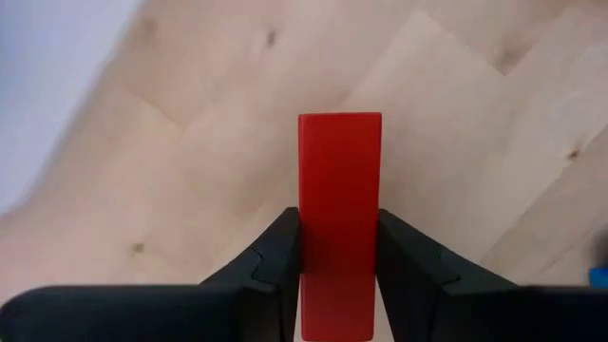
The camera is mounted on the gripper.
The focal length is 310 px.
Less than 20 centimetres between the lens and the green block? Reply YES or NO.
I don't see the green block anywhere in the frame.
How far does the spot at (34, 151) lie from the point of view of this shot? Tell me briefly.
It's about 13.5 centimetres away.
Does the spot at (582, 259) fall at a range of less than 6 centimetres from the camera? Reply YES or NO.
NO
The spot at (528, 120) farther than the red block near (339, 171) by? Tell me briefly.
Depth difference is 3.7 centimetres.
